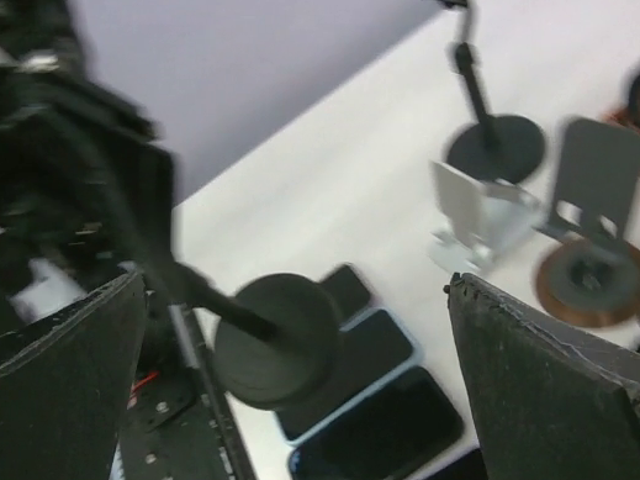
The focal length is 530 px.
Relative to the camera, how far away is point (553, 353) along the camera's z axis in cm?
9.1

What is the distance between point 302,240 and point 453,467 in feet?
1.065

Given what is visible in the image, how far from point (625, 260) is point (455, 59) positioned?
23.4 cm

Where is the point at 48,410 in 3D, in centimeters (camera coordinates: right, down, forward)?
(-4.7, 2.9, 9.1)

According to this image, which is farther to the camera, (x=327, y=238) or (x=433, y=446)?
(x=327, y=238)

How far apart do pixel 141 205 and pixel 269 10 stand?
0.616 meters

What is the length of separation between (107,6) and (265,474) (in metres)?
0.612

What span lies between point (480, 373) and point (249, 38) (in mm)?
765

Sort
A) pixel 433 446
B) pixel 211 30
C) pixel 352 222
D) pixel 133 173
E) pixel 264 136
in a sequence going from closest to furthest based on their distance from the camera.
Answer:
pixel 133 173 → pixel 433 446 → pixel 352 222 → pixel 211 30 → pixel 264 136

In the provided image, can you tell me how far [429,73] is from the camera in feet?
2.481

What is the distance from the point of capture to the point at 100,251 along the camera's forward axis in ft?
0.830

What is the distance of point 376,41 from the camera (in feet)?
2.907

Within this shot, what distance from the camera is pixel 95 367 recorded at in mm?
111

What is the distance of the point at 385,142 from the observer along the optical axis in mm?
706

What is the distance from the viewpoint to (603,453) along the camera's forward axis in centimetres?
7.5

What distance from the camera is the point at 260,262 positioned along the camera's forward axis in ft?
2.194

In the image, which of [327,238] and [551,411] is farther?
[327,238]

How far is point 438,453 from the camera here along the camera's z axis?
430 millimetres

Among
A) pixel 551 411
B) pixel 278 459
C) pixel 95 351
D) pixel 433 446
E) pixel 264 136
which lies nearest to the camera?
pixel 551 411

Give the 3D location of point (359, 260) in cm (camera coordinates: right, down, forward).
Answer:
(4.3, 2.3, 59.9)

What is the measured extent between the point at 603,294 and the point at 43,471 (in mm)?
454

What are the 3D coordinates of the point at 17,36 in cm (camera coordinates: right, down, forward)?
(-14.2, -9.6, 24.2)

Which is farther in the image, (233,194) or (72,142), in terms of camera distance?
(233,194)
